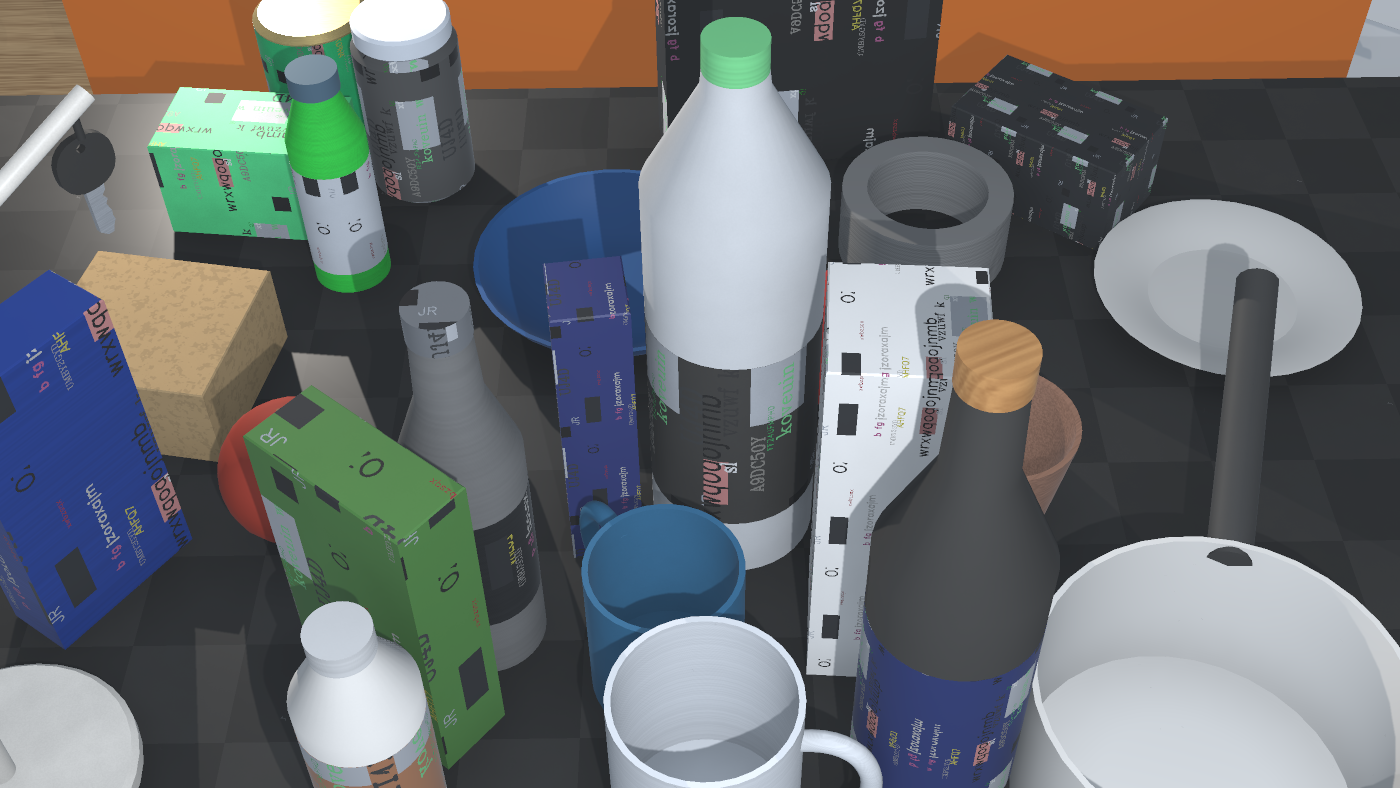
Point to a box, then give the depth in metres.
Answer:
(190, 342), 0.938 metres

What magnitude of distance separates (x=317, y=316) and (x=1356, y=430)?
628 mm

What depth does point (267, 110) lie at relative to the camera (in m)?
1.063

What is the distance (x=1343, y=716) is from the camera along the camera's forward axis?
2.591 feet

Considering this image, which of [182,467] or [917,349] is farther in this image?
[182,467]

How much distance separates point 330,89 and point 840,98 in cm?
34.0

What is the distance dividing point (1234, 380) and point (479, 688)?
1.334 feet

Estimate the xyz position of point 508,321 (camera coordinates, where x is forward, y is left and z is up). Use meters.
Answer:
(0.978, 0.113, 0.043)

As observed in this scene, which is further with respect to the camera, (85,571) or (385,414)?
(385,414)

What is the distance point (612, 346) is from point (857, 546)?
0.149 meters

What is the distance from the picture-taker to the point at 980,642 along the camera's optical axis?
64.6 centimetres

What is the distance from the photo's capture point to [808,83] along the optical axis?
3.563 ft

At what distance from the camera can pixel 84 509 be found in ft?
2.717

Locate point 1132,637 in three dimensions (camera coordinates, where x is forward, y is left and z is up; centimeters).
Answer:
(83.4, -21.8, -12.3)

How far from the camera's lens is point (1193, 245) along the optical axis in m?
1.063

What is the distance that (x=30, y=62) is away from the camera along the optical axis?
8.074 ft

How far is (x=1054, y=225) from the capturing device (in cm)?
107.6

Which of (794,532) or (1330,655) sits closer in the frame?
(1330,655)
